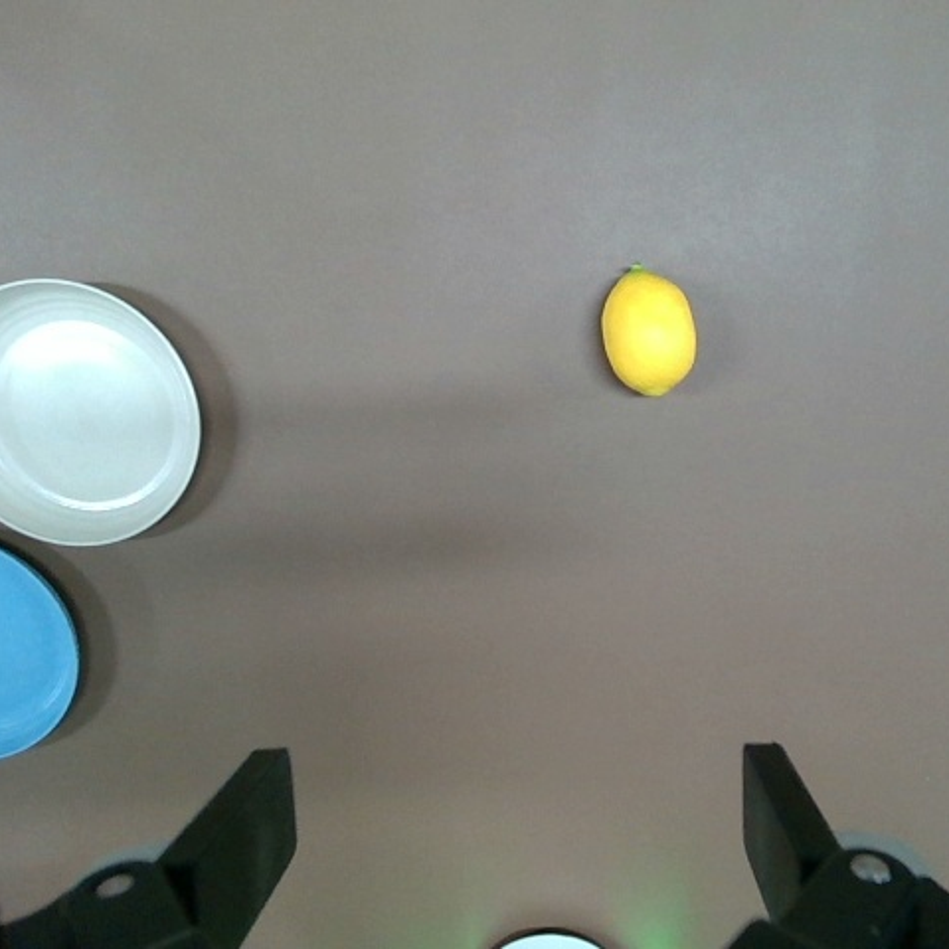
<question>How far should the jaws open to grab the lemon in millimetres?</question>
<answer>Just about 75 mm.</answer>
<question>What's the z-distance of the lemon from the camera in millimetres?</question>
<answer>The camera is 511 mm from the lemon.</answer>
